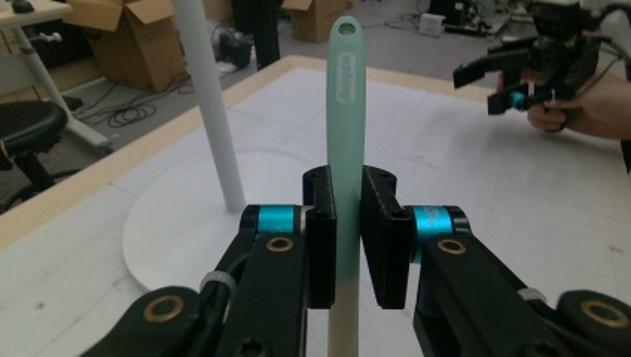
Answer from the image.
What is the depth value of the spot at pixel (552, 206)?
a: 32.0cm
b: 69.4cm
a
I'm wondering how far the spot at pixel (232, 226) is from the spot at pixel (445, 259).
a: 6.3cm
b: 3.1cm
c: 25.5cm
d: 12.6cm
c
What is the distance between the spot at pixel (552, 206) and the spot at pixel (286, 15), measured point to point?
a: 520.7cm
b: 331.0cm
b
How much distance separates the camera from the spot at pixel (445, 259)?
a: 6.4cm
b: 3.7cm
a
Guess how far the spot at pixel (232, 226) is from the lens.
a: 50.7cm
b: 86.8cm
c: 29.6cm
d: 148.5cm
c
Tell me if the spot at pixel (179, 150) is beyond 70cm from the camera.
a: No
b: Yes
a
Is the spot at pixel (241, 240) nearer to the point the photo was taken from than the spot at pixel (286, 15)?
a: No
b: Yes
b
